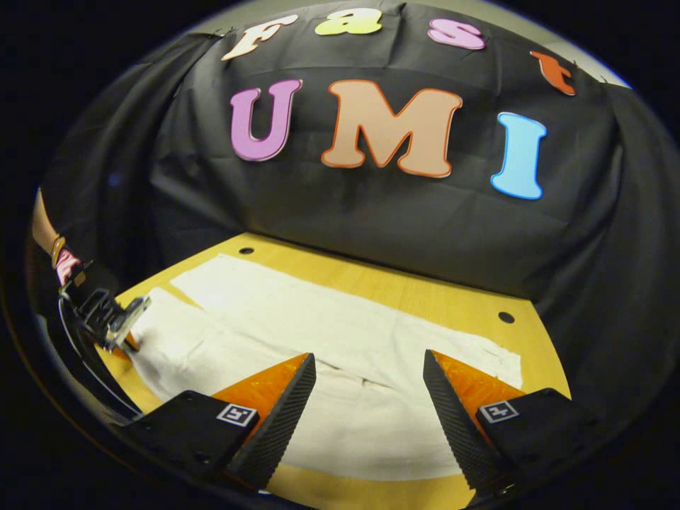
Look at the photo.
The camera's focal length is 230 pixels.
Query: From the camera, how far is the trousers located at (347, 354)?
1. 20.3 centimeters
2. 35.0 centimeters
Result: 2. 35.0 centimeters
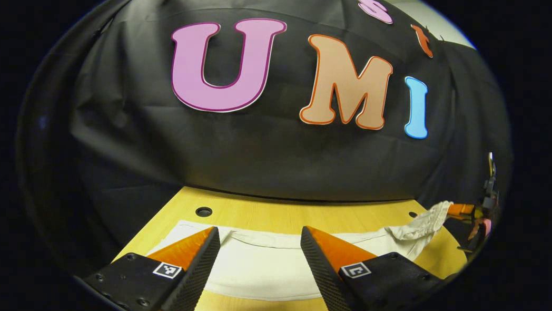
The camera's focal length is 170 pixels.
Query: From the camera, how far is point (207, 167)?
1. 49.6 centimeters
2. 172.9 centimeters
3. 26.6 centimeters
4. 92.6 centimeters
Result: 1. 49.6 centimeters
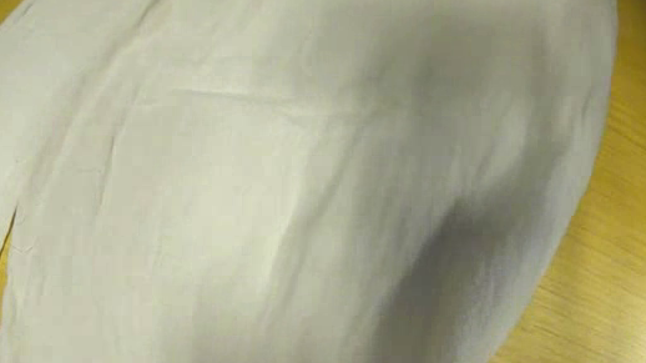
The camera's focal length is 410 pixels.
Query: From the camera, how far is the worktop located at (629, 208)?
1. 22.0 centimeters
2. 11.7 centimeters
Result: 2. 11.7 centimeters
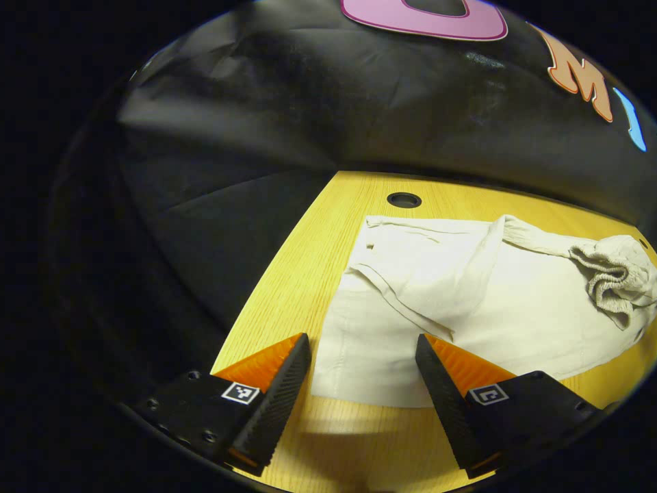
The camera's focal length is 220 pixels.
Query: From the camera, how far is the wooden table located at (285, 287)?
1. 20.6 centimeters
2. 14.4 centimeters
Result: 1. 20.6 centimeters
